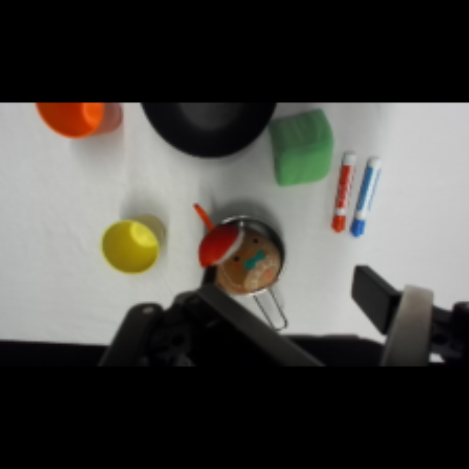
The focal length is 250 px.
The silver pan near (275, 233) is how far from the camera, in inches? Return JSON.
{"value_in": 15.0}
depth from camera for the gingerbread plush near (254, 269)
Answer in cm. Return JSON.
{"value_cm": 37.1}
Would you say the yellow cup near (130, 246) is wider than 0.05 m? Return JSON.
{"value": true}
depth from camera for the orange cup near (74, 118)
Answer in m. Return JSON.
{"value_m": 0.346}
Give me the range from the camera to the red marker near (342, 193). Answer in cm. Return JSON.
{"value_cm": 40.3}
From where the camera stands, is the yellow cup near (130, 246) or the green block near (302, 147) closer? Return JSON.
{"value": "green block"}
